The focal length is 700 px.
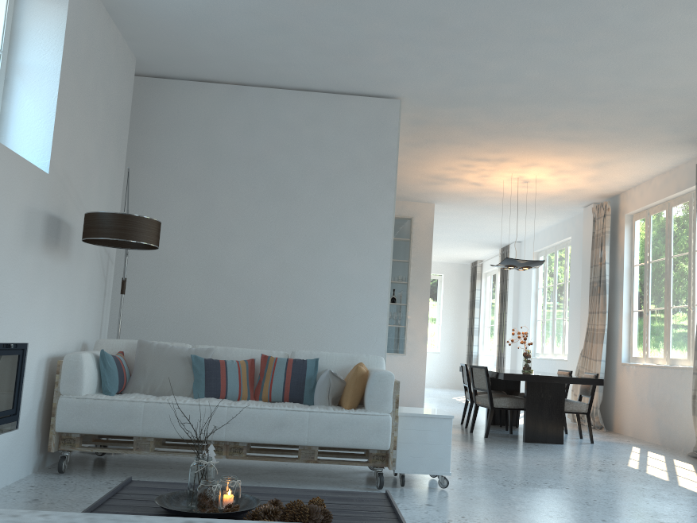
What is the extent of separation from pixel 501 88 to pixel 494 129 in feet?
3.82

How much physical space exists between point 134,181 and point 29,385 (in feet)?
8.26

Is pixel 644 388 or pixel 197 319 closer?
pixel 197 319

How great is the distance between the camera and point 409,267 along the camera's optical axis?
1098 cm

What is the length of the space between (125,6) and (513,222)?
846 cm

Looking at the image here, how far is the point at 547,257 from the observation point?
12.8 metres

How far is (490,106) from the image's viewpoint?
662 cm

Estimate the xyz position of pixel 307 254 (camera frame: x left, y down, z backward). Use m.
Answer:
(0.36, -0.06, -6.32)

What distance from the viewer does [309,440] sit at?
4476 mm

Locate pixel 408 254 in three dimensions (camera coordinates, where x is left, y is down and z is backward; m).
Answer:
(-0.95, -0.11, -11.01)

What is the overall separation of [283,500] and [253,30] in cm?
359

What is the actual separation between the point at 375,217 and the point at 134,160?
7.25 ft

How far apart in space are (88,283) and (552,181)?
6.22 metres

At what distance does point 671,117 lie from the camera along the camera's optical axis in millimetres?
6553

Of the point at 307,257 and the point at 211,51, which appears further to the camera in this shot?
the point at 307,257

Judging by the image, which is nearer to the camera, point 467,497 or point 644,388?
point 467,497

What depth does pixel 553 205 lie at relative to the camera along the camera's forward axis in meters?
10.7

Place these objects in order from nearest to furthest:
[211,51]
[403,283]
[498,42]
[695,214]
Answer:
[498,42] → [211,51] → [695,214] → [403,283]

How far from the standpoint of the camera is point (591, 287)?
9875mm

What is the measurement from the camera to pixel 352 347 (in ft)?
20.5

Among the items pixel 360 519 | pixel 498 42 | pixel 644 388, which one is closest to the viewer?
pixel 360 519

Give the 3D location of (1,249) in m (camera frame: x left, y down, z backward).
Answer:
(1.83, -0.06, -3.75)

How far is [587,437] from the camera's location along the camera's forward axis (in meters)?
8.42
